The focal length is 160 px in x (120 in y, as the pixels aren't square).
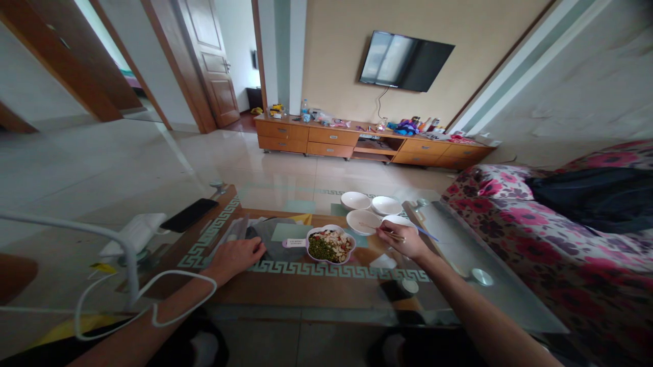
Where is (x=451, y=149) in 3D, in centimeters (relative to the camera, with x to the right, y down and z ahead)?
(150.6, -53.5, 186.8)

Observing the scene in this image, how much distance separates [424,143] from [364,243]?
5.795ft

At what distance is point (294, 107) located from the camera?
1790 mm

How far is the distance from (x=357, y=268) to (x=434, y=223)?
3.260ft

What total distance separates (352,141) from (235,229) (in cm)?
150.6

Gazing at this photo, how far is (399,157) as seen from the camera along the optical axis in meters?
1.882

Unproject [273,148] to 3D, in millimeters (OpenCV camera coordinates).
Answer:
(-571, -539, 1795)

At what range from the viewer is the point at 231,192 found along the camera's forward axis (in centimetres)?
77.8

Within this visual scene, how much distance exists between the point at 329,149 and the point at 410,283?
1.586 meters

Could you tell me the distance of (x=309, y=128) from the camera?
1.600 meters

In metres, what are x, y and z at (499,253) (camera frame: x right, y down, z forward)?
(1.014, 0.527, 0.914)

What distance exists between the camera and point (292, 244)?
43.4cm

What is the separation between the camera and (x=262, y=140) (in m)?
1.736

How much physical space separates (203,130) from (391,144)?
8.359ft

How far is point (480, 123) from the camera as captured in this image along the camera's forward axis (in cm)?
201.5

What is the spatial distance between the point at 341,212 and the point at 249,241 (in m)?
0.357

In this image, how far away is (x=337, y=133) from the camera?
1637 mm

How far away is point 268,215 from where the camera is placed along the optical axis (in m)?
0.980
